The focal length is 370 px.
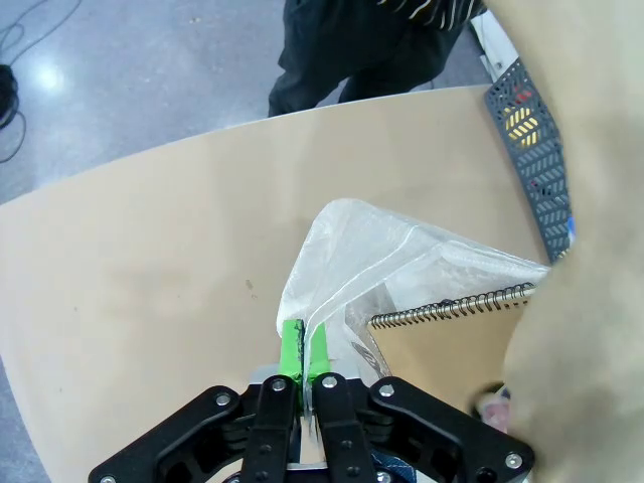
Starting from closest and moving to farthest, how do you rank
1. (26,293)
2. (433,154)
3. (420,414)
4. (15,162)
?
1. (420,414)
2. (26,293)
3. (433,154)
4. (15,162)

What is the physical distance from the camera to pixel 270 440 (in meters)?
0.08

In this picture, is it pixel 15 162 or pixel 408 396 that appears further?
pixel 15 162

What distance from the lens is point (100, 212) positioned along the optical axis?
0.34 metres

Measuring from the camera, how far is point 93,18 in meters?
1.27

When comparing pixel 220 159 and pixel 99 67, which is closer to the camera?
pixel 220 159

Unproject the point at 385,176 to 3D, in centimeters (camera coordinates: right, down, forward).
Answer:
(7.3, -7.9, 40.5)

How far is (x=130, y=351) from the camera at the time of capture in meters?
0.33

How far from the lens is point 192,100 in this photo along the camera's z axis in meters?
1.30

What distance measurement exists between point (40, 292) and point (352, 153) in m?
0.39

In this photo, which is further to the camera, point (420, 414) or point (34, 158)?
point (34, 158)

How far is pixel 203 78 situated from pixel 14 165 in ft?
3.00

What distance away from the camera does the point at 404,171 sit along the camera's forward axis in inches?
16.14

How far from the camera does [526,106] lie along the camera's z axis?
360 millimetres

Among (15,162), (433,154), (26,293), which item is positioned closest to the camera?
(26,293)

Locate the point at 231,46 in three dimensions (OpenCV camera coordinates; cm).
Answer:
(-38.0, -84.8, 136.0)

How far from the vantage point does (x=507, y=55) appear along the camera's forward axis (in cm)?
141.9

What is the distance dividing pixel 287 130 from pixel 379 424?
0.35 meters

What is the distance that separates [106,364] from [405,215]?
363 mm

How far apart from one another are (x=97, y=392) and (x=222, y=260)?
0.20 metres

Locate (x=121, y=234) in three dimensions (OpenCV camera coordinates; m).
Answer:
(-0.209, -0.012, 0.342)

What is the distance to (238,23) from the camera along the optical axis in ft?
4.54

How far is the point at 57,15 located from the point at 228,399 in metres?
2.15
